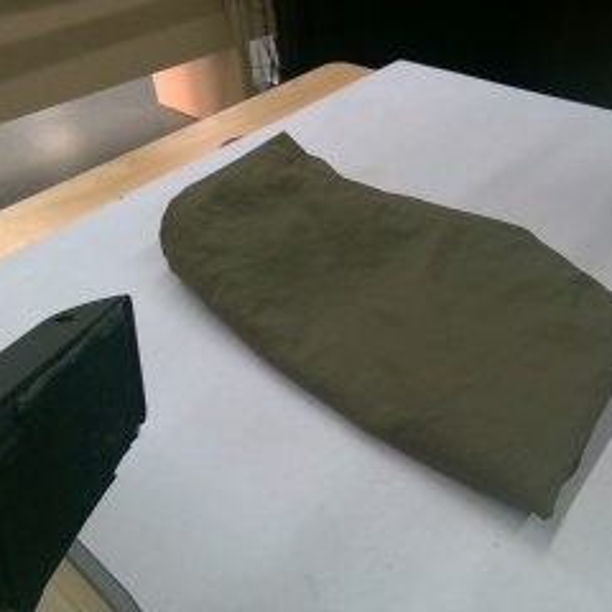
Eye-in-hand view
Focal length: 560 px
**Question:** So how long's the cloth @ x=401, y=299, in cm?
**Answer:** 26.9 cm

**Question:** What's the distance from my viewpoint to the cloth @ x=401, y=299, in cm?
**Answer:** 31.0 cm

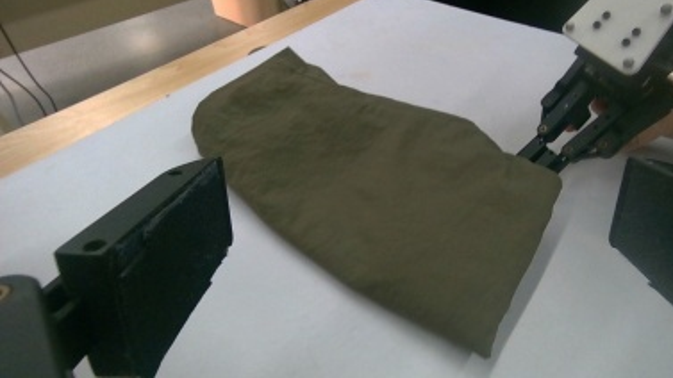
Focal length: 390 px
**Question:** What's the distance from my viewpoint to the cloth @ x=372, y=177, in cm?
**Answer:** 28.5 cm

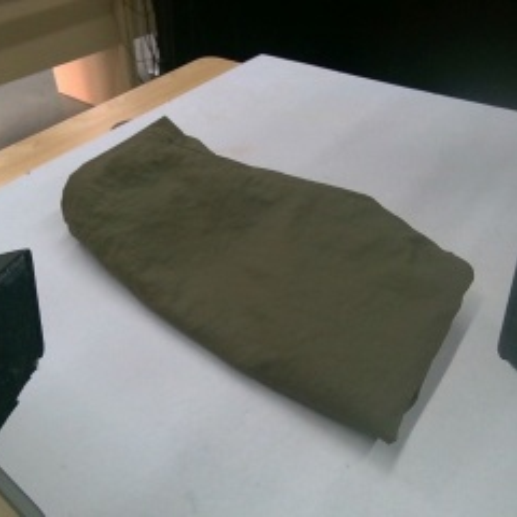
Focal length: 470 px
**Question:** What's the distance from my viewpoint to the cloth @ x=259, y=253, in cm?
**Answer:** 31.3 cm

